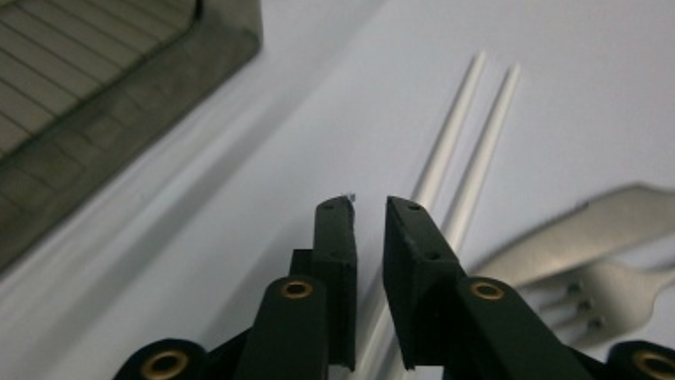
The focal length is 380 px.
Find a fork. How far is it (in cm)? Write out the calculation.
Pixel: (608, 290)
Edge pixels: (610, 259), (634, 328)
Apparent size = √((634 − 610)² + (328 − 259)²) = 73 px
Actual size ≈ 2.3 cm
Depth = focal length × actual size / apparent size = 380 × 2.3 / 73 = 12.0 cm
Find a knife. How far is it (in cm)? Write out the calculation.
Pixel: (638, 211)
Edge pixels: (581, 207), (599, 257)
Apparent size = √((599 − 581)² + (257 − 207)²) = 53 px
Actual size ≈ 1.9 cm
Depth = focal length × actual size / apparent size = 380 × 1.9 / 53 = 13.6 cm
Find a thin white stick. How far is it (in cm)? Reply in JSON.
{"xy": [368, 345], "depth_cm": 11.7}
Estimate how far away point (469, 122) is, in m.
0.161
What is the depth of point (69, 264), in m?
0.121
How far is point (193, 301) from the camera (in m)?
0.118
